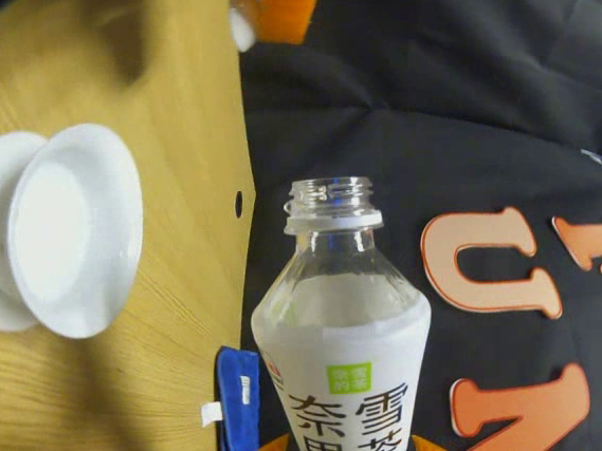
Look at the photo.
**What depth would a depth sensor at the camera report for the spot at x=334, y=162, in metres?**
0.736 metres

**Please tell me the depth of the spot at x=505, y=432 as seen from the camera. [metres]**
0.361 metres

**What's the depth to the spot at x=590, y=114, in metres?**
0.807 metres

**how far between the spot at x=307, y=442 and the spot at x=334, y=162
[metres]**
0.695 metres

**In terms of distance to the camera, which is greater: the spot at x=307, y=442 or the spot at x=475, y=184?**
the spot at x=475, y=184

